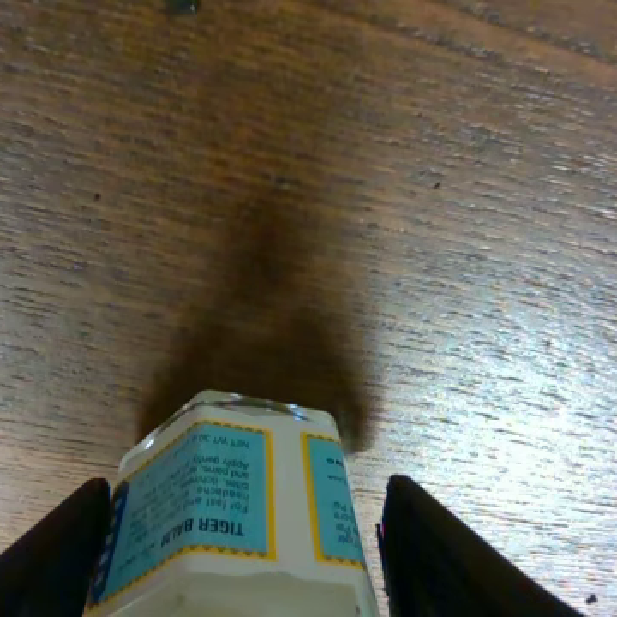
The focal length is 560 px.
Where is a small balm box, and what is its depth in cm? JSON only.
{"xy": [227, 513], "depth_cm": 6.9}
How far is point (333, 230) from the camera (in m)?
0.077
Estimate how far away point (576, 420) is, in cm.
9.6
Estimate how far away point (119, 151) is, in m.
0.071
